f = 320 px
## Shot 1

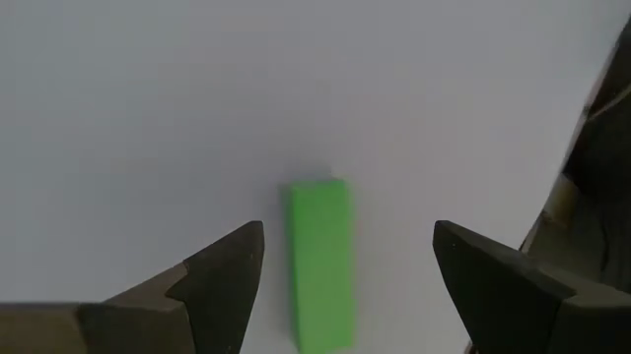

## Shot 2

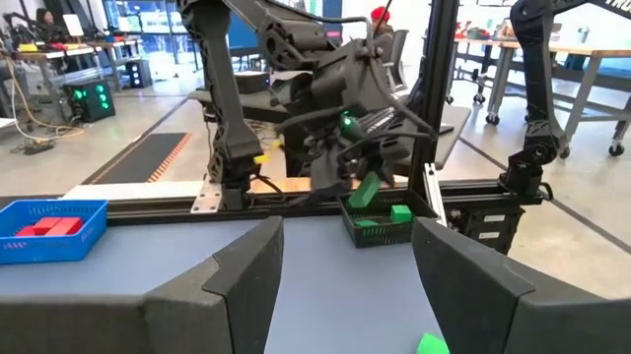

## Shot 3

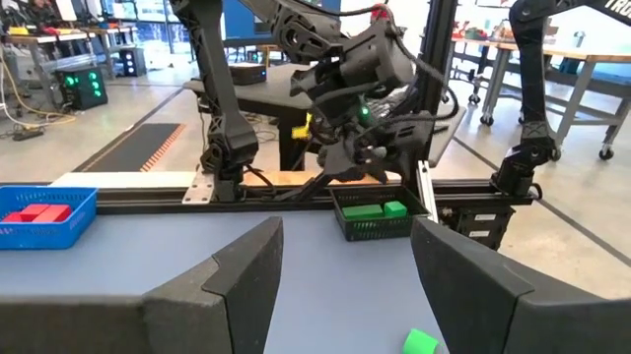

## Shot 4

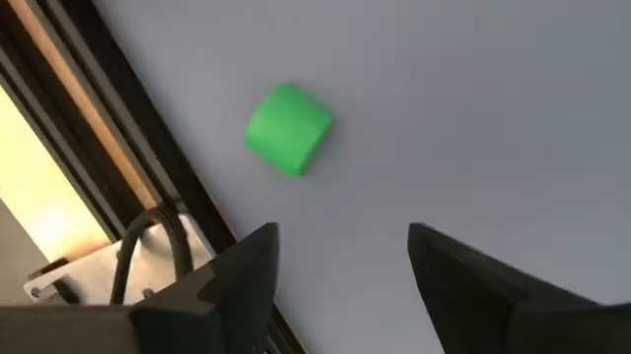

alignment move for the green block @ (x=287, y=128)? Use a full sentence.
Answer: The alignment correction needed for the green block @ (x=287, y=128) in the gripper's frame is 25 millimetres left and 26 millimetres up.
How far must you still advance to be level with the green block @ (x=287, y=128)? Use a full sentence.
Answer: Ignoring sideways offset, the green block @ (x=287, y=128) is ahead of the fingertips along the tool axis by 56 millimetres.
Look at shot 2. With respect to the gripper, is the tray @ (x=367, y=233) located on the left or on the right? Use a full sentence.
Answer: The lateral correction needed for the tray @ (x=367, y=233) is to the right.
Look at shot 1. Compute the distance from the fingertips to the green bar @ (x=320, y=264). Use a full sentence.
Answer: The gap from the gripper tips to the green bar @ (x=320, y=264) is around 40 millimetres.
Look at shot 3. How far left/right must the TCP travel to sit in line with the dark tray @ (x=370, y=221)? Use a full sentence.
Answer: With respect to the gripper tips, the lateral displacement of the dark tray @ (x=370, y=221) is 74 millimetres right.
